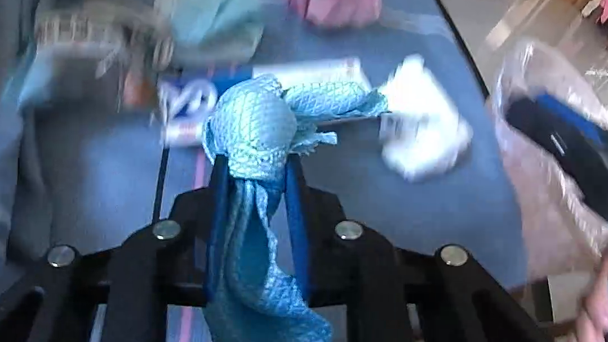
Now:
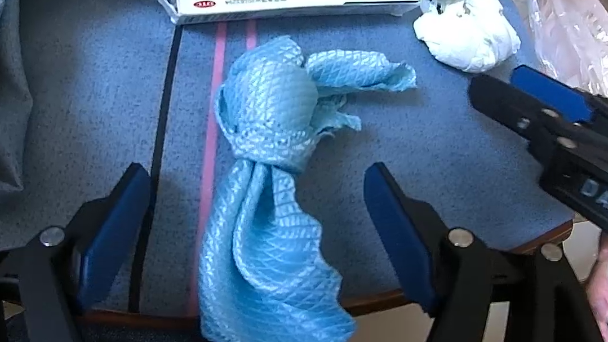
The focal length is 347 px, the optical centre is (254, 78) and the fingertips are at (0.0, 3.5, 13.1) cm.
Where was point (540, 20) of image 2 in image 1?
[502, 102]
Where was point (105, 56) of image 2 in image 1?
[108, 169]
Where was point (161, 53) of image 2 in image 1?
[153, 168]
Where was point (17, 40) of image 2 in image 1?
[36, 158]
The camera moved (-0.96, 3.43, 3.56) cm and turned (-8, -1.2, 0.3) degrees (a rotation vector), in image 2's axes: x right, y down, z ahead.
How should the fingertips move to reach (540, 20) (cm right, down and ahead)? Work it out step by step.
In image 1: (502, 102)
Lens distortion: too large to triangulate
Estimated depth ≈ 20.8 cm
Right of the camera ≈ 23.5 cm
Down from the camera ≈ -4.8 cm
From the fingertips = (right, down, depth) − fingertips = (23.5, -4.8, 20.8) − (0.0, 3.5, 13.1) = (23.5, -8.3, 7.7) cm
Between the fingers? no
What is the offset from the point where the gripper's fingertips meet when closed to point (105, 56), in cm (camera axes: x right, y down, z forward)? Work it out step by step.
In image 1: (108, 169)
Lens distortion: too large to triangulate
Estimated depth ≈ 14.1 cm
Right of the camera ≈ -6.5 cm
Down from the camera ≈ -1.0 cm
From the fingertips = (right, down, depth) − fingertips = (-6.5, -1.0, 14.1) − (0.0, 3.5, 13.1) = (-6.5, -4.5, 1.0) cm
Between the fingers? no
